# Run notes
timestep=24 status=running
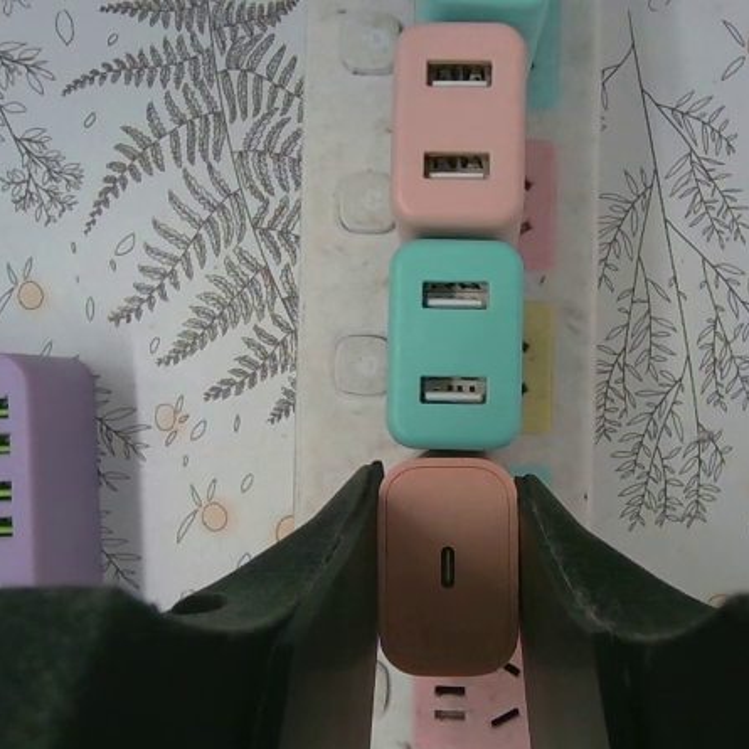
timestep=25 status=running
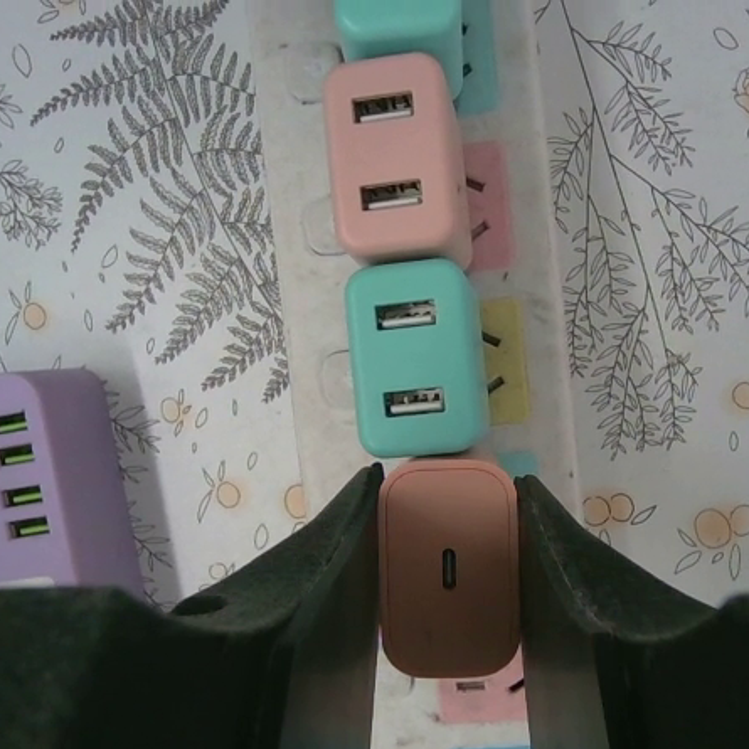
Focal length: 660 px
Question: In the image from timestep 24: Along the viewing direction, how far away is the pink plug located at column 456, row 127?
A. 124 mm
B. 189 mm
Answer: A.

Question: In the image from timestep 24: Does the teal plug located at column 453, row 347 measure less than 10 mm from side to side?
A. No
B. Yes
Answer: A.

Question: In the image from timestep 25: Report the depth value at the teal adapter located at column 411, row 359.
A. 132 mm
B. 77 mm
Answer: A.

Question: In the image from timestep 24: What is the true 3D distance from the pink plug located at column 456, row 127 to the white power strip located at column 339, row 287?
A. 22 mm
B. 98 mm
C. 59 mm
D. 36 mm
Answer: C.

